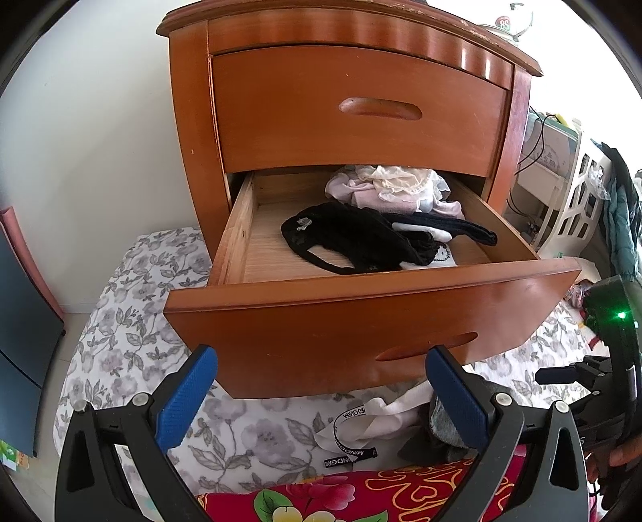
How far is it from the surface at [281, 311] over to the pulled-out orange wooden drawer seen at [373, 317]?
around 5.5 centimetres
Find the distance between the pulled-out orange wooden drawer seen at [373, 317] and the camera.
around 14.4 centimetres
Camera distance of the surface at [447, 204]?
around 31.6 centimetres
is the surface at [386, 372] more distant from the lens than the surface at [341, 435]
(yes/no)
no
